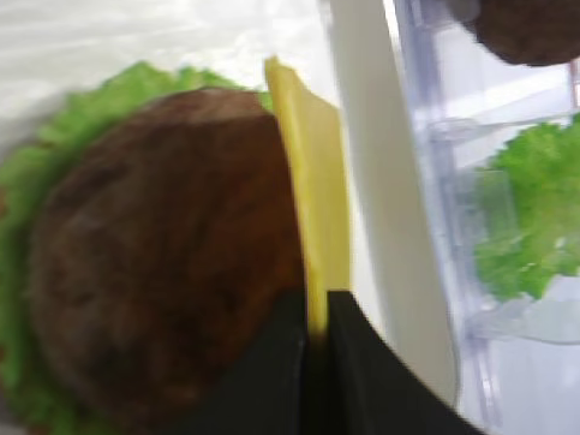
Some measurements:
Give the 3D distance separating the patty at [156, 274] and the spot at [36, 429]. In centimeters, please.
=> Roughly 4.5 cm in a straight line.
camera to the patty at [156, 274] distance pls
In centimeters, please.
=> The patty at [156, 274] sits about 13.5 cm away.
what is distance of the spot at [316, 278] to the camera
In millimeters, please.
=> The camera is 108 mm from the spot at [316, 278].
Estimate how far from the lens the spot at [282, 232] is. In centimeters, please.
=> Estimated at 16.1 cm.
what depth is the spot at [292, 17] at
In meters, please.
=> It's 0.219 m away.
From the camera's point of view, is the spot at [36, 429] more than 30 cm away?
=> no
